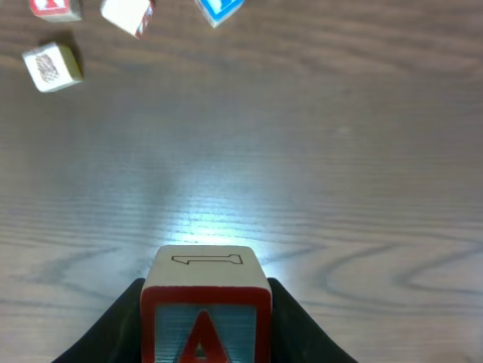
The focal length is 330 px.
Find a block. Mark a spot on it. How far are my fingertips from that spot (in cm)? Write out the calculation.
Where the fingertips would meet: at (197, 297), depth ≈ 9.5 cm
Block: at (205, 296), depth ≈ 7.0 cm
Ahead = object depth − fingertip depth = 7.0 − 9.5 = -2.5 cm
Right of the fingertips ≈ 0.2 cm
Down from the fingertips ≈ -0.9 cm
Distance = √(ahead² + right² + down²) = √((-2.5)² + 0.2² + (-0.9)²) = 2.7 cm
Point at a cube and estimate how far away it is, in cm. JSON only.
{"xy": [130, 19], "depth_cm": 26.0}
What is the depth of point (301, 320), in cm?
7.0
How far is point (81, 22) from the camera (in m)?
0.288
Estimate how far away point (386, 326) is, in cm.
38.7
